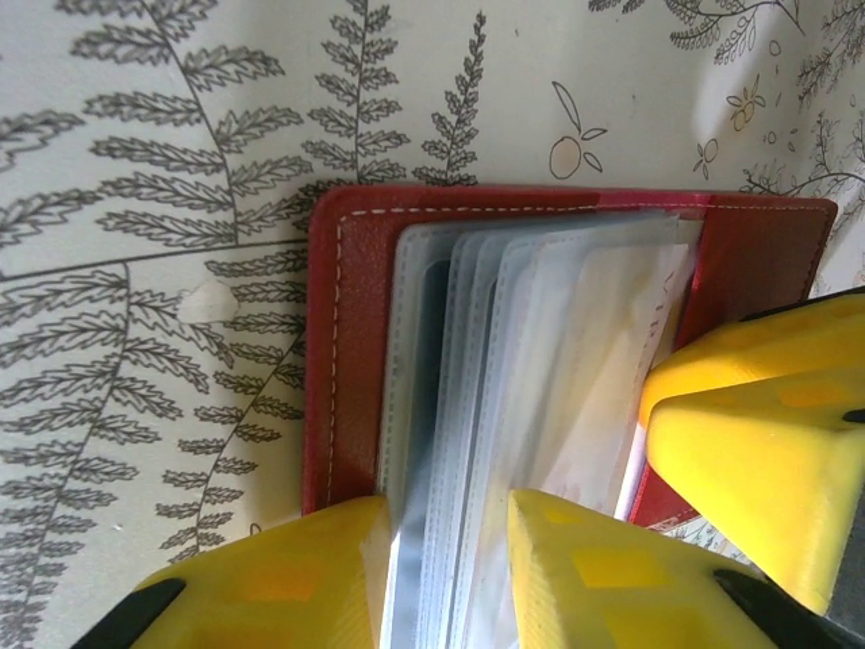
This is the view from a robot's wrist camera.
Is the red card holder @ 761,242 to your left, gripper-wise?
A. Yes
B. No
B. No
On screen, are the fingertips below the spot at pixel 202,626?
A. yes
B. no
B. no
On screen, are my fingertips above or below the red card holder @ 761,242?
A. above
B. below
B. below
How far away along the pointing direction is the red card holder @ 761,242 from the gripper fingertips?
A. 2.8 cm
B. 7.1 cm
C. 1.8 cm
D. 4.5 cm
B. 7.1 cm
